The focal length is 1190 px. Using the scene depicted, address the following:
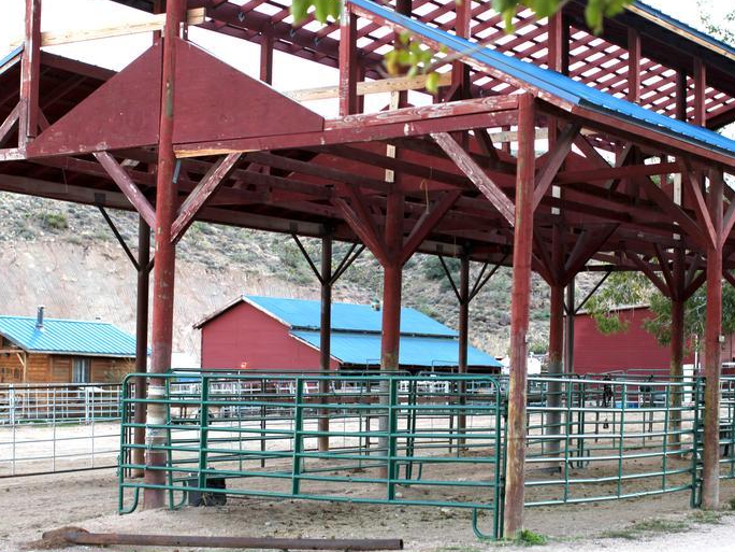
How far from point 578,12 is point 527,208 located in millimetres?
6564

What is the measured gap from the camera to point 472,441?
23.9 metres

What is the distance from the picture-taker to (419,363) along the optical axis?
42397 mm

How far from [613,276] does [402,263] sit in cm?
2427

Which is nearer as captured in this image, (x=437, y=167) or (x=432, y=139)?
(x=432, y=139)

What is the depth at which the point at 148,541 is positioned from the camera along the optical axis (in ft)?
35.3

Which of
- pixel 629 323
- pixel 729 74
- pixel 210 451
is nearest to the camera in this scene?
pixel 210 451

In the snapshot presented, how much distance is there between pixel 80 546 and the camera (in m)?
11.0

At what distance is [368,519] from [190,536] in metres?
2.15

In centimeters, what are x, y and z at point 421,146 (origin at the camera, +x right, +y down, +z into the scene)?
(61, -145, 1338)

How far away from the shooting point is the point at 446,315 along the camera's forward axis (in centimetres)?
7884

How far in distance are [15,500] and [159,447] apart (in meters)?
3.69

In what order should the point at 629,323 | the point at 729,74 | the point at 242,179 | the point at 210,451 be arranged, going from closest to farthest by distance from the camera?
the point at 210,451
the point at 242,179
the point at 729,74
the point at 629,323

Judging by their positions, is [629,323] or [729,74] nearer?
[729,74]

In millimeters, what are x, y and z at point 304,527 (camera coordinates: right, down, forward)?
(-627, 2514, 11970)

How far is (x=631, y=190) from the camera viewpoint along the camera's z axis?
54.4 feet

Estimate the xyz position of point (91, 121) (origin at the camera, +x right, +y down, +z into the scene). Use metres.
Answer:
(-3.21, -1.80, 14.07)

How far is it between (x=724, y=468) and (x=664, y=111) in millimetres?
7497

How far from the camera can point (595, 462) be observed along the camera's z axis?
19.1 metres

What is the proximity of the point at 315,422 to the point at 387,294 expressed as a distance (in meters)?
10.7

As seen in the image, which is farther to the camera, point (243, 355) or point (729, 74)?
point (243, 355)

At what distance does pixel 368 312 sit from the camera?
1881 inches

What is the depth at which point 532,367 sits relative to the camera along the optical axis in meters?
65.7
